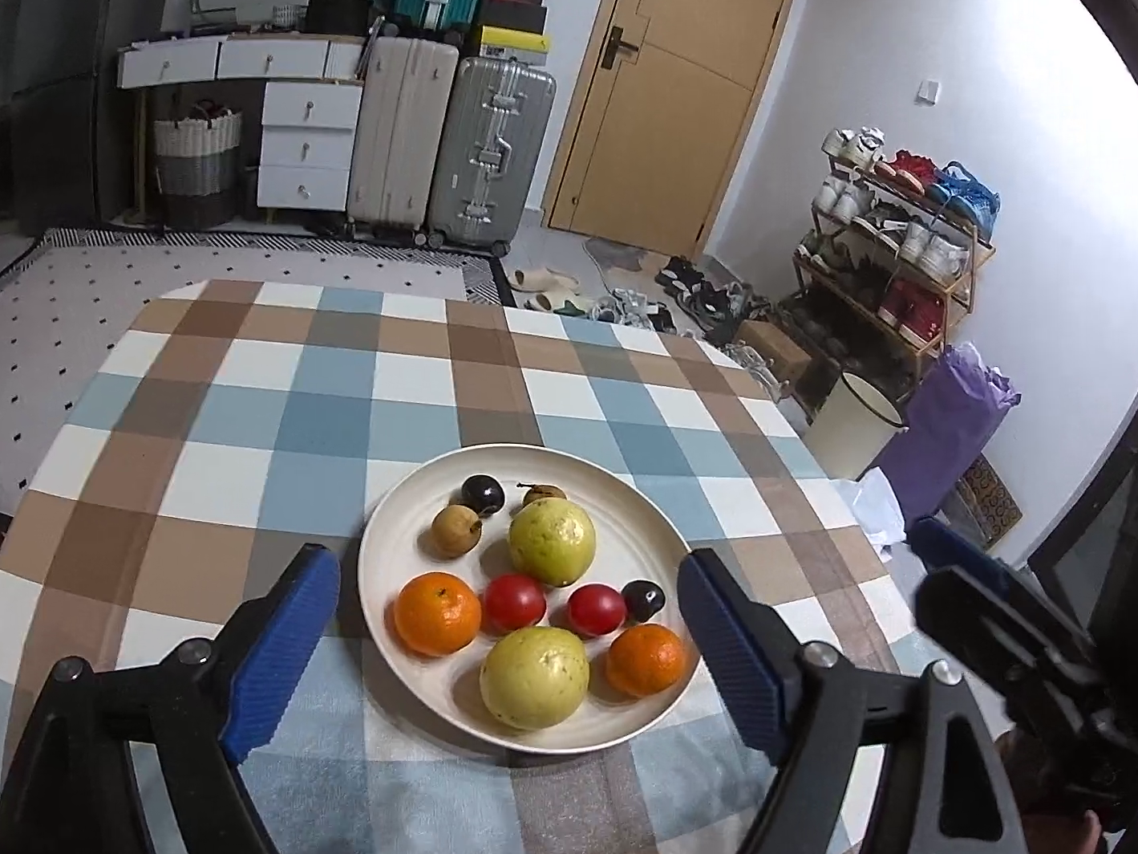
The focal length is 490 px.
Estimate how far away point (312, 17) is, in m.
1.166
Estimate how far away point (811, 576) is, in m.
0.328
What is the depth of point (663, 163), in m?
2.103
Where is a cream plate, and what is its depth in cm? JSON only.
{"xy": [639, 545], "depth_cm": 30.7}
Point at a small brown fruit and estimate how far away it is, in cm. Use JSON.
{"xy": [456, 527], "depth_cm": 26.0}
